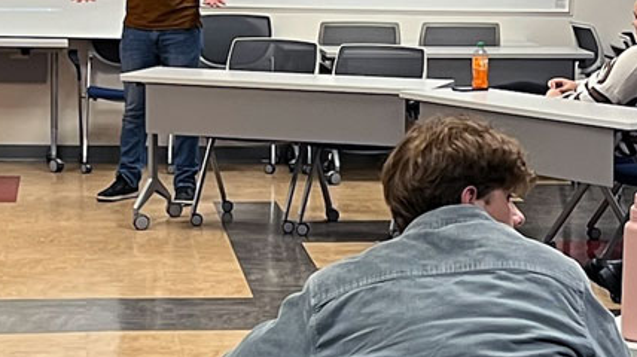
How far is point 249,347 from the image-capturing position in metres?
2.32

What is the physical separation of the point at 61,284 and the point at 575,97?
239cm

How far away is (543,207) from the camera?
27.7 feet

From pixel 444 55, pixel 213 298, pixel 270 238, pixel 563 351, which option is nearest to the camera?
pixel 563 351

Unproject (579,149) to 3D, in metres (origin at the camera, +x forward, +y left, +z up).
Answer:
(6.43, -1.03, 0.11)

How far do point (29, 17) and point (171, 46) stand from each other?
6.62 feet

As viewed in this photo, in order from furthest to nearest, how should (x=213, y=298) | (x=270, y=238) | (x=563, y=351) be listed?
(x=270, y=238)
(x=213, y=298)
(x=563, y=351)

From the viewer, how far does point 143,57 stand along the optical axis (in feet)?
26.7

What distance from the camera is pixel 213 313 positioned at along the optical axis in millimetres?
5956

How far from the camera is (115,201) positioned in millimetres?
8483

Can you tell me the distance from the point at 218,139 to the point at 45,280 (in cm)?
132

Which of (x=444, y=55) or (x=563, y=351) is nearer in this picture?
(x=563, y=351)

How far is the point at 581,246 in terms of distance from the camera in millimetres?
7349

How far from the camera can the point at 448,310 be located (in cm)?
220

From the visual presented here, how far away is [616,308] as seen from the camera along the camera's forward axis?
18.9 feet

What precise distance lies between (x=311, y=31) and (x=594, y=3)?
1785 millimetres

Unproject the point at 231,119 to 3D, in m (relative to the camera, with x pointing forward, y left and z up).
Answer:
(7.37, 0.39, 0.26)

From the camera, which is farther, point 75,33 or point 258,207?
point 75,33

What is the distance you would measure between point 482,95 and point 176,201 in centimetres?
173

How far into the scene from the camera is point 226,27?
9.86m

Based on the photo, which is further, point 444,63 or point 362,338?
point 444,63

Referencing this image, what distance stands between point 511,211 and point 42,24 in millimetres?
7631

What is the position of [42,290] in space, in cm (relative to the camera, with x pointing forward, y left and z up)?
(632, 105, -43)
